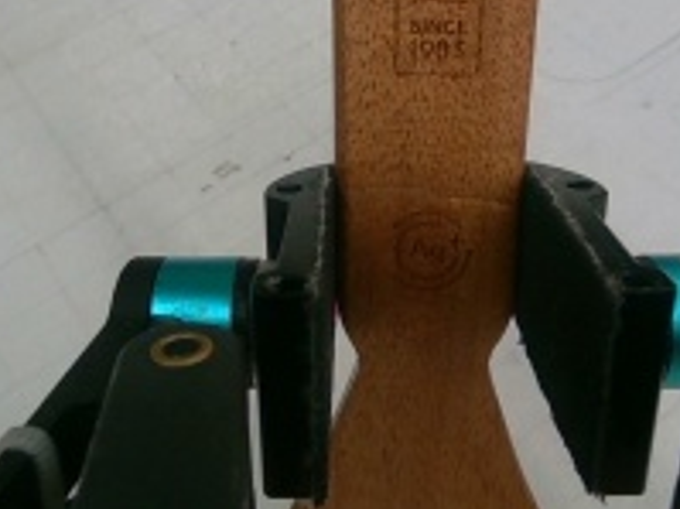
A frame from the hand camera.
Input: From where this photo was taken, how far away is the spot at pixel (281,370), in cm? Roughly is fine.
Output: I'd say 7 centimetres.
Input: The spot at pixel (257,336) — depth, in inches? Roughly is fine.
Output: Its depth is about 3 inches.
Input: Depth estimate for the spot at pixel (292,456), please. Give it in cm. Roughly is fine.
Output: It's about 8 centimetres away.
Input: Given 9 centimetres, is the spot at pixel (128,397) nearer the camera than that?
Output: yes
